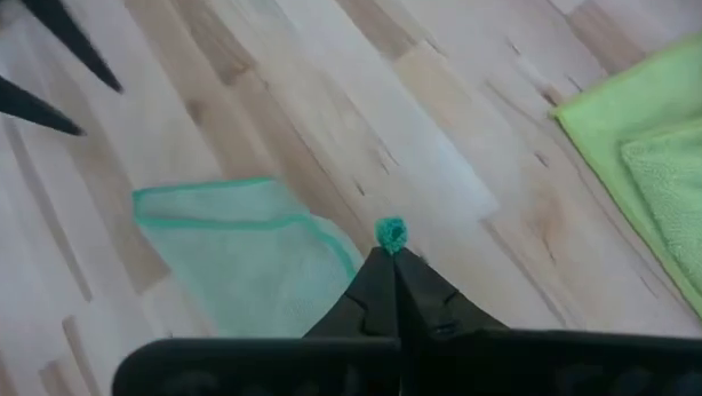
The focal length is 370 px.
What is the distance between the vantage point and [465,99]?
0.30m

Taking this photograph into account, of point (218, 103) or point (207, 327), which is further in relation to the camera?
point (218, 103)

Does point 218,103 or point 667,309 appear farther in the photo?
point 218,103

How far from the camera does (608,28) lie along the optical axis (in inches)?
11.25

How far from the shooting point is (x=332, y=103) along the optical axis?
1.073 ft

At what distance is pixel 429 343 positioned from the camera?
6.6 cm

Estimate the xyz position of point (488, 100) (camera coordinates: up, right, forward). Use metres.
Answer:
(0.078, 0.110, 0.298)

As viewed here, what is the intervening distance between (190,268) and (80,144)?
0.613 feet

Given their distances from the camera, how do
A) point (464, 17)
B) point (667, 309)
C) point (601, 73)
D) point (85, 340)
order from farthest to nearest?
1. point (85, 340)
2. point (464, 17)
3. point (601, 73)
4. point (667, 309)

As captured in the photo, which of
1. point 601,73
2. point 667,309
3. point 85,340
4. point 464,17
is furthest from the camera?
point 85,340

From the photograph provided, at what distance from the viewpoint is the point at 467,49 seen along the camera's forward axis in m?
0.31

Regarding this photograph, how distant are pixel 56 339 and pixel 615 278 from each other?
48.8 centimetres

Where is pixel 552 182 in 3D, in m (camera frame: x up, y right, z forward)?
(0.012, 0.152, 0.280)

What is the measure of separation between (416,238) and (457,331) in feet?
0.78

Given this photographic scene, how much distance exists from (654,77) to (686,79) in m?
0.02

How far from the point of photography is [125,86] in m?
0.38

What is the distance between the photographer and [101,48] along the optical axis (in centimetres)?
39.4

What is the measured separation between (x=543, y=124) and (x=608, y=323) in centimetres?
15.0

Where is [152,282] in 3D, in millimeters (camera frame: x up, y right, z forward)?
(-78, -184, 341)

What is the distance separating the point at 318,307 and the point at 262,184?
117mm

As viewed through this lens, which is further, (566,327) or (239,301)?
(239,301)

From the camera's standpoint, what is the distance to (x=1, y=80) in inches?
6.53

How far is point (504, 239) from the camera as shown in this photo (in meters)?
0.28
